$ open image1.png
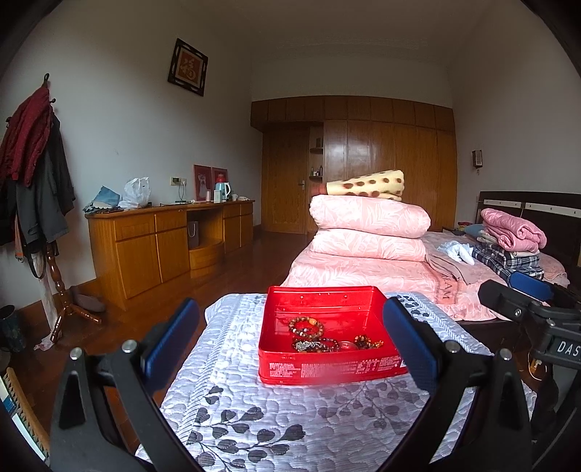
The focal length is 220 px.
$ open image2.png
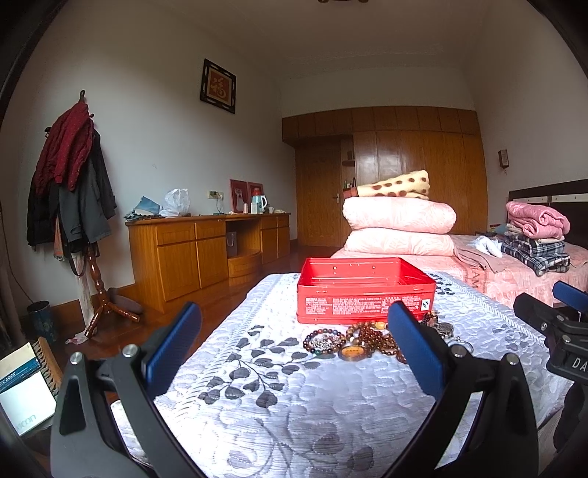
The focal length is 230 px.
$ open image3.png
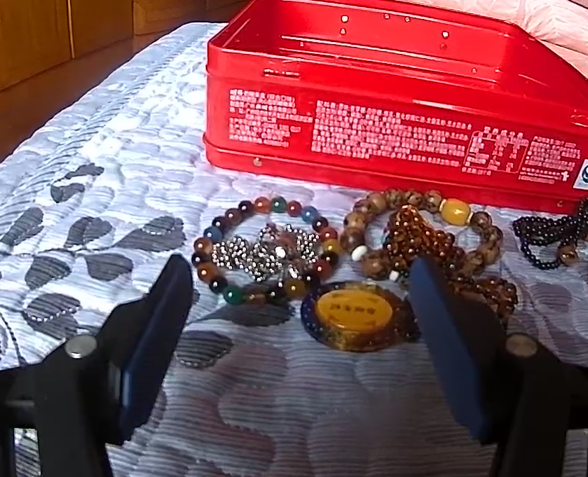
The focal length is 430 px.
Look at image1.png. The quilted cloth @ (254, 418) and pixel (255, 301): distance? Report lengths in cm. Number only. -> 34.3
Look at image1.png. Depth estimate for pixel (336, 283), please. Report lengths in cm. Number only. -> 94.3
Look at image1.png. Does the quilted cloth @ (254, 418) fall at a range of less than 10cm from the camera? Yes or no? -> no
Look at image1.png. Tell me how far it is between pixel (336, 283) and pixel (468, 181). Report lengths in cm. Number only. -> 312.3
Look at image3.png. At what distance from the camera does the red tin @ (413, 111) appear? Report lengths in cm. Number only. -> 19.7
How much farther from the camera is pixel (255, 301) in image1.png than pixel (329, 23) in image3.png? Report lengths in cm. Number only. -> 17.1
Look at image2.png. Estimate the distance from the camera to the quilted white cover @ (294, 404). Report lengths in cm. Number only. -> 17.8
